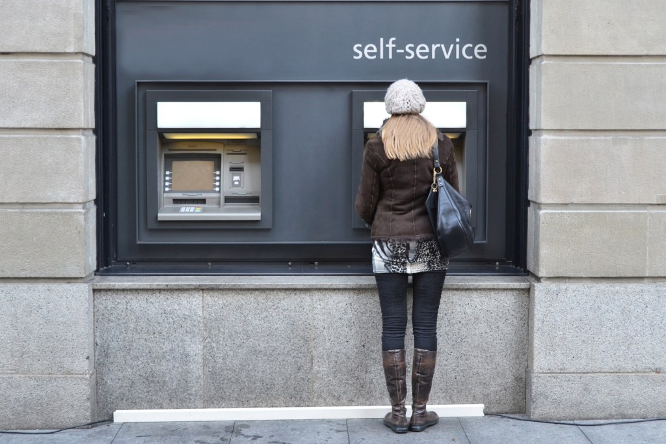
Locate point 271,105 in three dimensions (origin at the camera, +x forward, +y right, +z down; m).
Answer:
(5.49, -0.40, -0.75)

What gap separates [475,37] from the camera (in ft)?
18.3

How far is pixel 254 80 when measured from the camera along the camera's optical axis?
18.2 ft

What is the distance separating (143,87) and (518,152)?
2489 mm

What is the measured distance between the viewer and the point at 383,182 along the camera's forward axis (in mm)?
4945

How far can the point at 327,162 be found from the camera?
5.63m

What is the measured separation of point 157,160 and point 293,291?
124 centimetres

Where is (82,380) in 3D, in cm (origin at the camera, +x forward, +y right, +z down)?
(517, -152, 97)

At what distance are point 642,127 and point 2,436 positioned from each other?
4273 millimetres

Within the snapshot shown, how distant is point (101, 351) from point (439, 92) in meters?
2.72

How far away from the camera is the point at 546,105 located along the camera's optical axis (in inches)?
203

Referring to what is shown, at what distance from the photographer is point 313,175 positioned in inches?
222

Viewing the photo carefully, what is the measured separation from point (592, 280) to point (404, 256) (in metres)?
1.25

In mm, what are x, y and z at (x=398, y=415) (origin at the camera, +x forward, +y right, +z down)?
(5066, 391, 1152)

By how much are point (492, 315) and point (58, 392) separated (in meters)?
2.72

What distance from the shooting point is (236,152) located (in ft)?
18.2

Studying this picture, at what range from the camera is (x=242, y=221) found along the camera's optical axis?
557 cm

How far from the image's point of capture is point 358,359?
17.6 feet
